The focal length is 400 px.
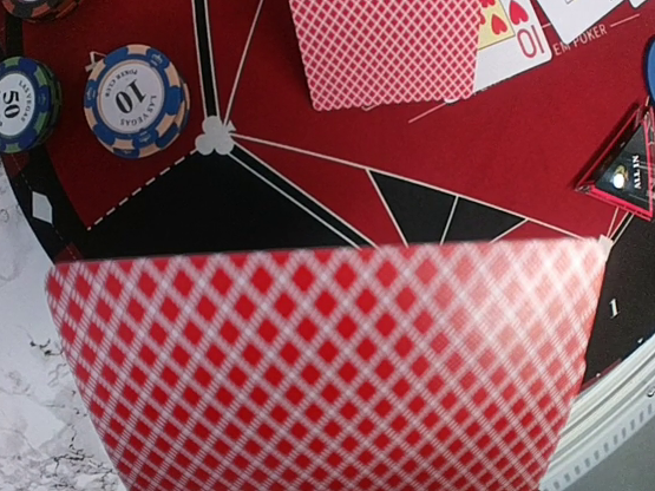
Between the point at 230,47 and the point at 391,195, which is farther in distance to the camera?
the point at 391,195

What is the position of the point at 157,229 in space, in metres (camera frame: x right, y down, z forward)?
(-0.072, -0.007, 0.159)

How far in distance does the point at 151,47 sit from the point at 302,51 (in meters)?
0.056

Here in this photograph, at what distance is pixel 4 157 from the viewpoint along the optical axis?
0.139 meters

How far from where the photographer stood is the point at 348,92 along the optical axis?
5.64 inches

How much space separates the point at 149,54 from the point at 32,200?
0.087 metres

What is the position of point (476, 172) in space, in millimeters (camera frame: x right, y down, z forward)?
(66, -32, 166)

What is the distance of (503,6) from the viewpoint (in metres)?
0.144

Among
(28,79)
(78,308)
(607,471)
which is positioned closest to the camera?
(78,308)

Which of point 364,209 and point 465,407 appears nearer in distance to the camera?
point 465,407

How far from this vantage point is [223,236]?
0.163 m

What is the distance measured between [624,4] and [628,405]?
0.949 feet

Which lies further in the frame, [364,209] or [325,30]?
[364,209]

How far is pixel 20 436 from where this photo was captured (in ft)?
0.613

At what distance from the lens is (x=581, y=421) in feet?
0.772

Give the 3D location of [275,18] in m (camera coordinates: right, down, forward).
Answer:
(-0.021, -0.089, 0.139)

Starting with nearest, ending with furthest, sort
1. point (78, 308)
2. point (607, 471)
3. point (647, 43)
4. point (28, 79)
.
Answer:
point (78, 308) < point (28, 79) < point (647, 43) < point (607, 471)

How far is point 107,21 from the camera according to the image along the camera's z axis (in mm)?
130

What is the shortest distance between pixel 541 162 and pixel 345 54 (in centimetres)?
10.6

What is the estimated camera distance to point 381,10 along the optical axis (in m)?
0.116

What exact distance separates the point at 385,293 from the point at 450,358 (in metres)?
0.010

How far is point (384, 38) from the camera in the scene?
0.125 meters

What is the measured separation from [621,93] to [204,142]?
208 mm
